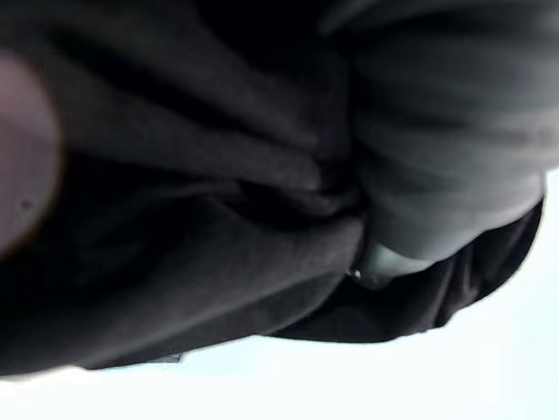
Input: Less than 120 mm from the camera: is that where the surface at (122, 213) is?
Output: Yes
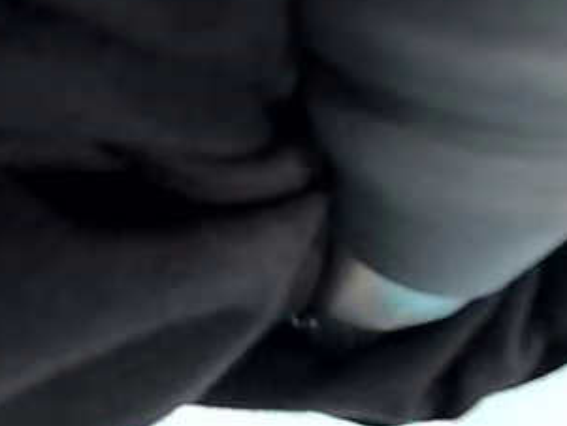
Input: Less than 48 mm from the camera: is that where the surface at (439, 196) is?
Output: No
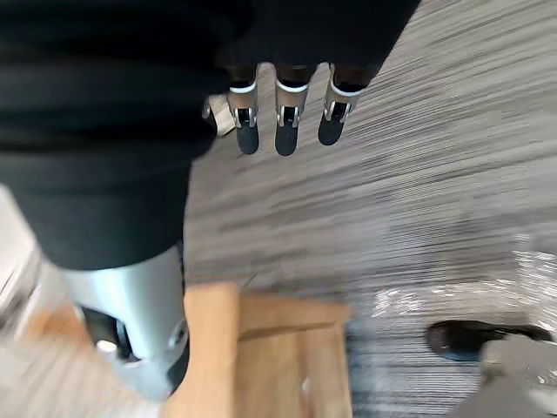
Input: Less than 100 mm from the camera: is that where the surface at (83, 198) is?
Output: Yes
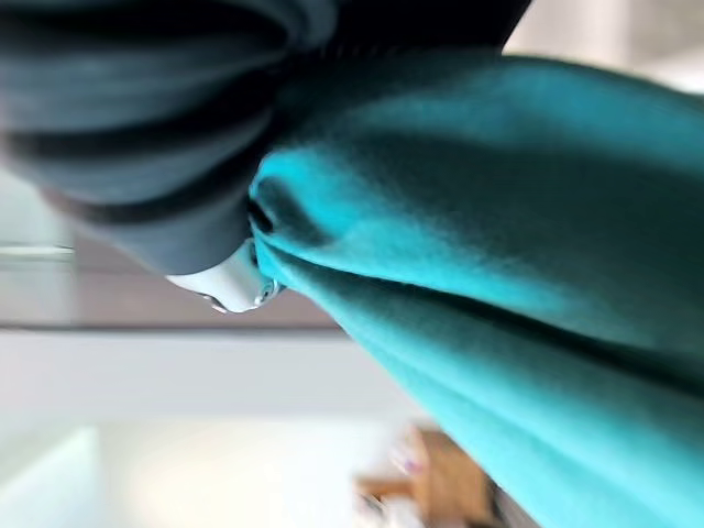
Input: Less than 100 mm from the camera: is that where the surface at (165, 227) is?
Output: Yes
